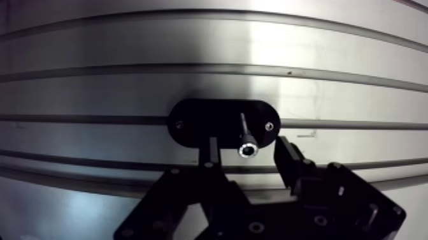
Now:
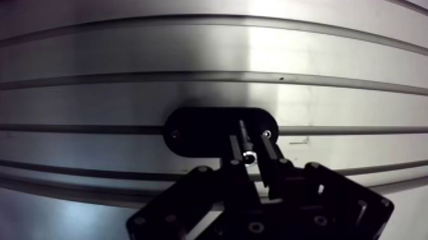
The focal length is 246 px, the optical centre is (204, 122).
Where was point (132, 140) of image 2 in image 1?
[136, 130]
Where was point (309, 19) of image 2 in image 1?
[313, 13]
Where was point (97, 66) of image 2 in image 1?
[102, 58]
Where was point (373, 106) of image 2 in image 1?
[377, 102]
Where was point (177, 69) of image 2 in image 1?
[181, 61]
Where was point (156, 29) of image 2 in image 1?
[160, 21]
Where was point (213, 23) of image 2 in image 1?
[215, 18]
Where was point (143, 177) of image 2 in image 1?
[146, 167]
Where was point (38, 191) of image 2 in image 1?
[43, 181]
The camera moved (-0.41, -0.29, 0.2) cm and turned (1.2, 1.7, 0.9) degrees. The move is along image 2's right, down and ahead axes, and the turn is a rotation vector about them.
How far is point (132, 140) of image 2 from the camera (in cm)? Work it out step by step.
Match in image 1: (136, 130)
Lens distortion: small
Corrected for the turn = (136, 130) rotated by (-1.2, -1.7, -0.9) degrees = (128, 136)
Shift in x = 128 - 132 = -4 px, too small to triangulate
Estimated depth ~ 22.8 cm
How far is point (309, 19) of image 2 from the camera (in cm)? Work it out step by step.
Match in image 1: (313, 13)
Lens distortion: too large to triangulate
Estimated depth ~ 19.4 cm
